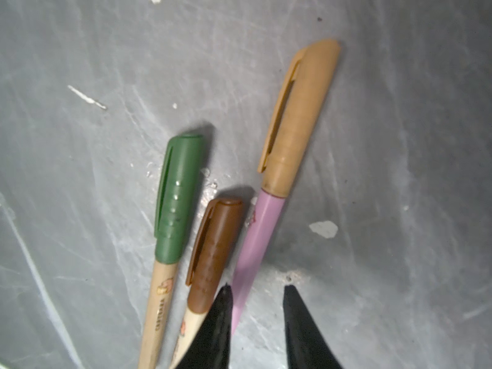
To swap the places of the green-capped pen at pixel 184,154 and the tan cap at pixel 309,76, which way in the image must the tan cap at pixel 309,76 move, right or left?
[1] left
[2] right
[1] left
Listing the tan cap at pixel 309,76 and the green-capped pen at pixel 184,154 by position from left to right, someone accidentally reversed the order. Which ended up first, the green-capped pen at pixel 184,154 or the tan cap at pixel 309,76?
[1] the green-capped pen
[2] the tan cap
[2] the tan cap
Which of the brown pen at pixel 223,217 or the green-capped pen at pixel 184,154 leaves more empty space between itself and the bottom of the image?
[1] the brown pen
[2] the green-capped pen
[2] the green-capped pen
